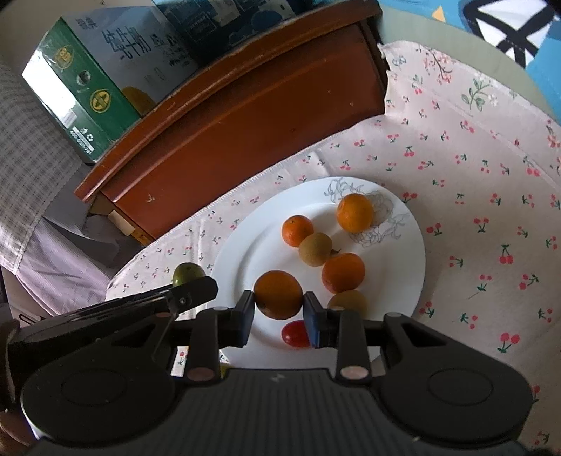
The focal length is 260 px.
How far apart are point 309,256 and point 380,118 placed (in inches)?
8.65

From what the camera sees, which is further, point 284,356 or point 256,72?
point 256,72

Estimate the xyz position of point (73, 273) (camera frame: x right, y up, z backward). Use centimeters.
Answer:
(-49.1, -9.0, -48.2)

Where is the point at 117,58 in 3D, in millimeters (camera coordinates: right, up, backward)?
(-208, 230, -231)

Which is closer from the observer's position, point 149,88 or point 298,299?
point 298,299

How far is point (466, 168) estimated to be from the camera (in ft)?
0.648

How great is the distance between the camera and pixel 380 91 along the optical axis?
0.957ft

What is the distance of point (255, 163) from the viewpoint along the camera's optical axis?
1.152 ft

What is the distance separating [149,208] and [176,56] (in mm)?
296

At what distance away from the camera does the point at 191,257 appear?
335mm

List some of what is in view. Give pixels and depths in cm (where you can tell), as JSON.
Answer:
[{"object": "lime", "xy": [188, 274]}, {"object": "red cherry tomato", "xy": [295, 334], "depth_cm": 17.7}, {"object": "tan longan", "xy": [314, 249], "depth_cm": 21.1}, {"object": "orange", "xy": [277, 293], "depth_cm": 13.6}]

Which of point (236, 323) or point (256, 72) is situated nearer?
point (236, 323)

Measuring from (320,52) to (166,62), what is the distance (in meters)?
0.272

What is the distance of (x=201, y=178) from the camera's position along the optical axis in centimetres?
35.3

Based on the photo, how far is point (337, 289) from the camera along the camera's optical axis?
18.0 centimetres

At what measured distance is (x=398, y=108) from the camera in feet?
0.906

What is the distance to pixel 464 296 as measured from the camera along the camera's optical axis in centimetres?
14.5

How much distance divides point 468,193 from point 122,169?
41.5 centimetres
